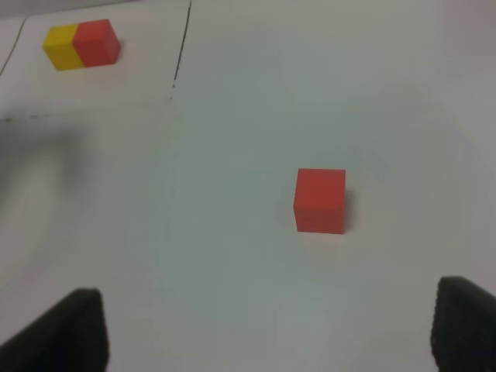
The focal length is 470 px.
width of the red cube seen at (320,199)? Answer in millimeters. 40
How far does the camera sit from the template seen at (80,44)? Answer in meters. 0.579
